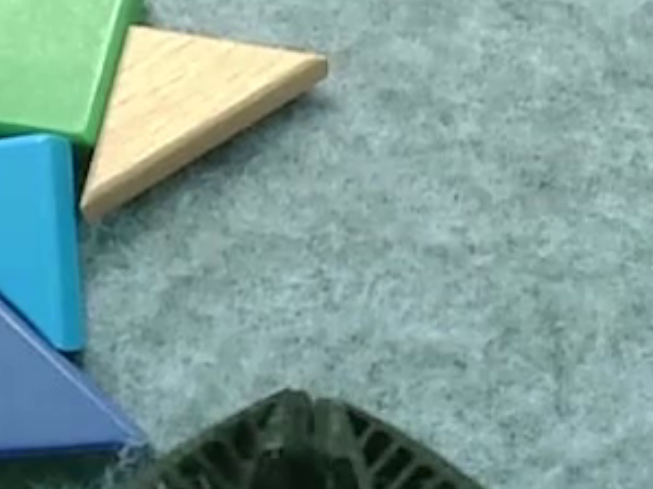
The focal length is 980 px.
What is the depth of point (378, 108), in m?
0.18
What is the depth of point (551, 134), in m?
0.18
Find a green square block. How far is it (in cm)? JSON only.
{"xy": [22, 29], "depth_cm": 16.7}
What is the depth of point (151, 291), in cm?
16.4
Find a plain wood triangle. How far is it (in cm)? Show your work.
Position in the image: (186, 90)
Opposite edges: (136, 27), (211, 147)
Size in the image = sqrt((211 - 136)^2 + (147 - 27)^2) = 142 px
Real size ≈ 2.5 cm
Depth = focal length * real size / size in the image = 980 * 2.5 / 142 = 17.3 cm
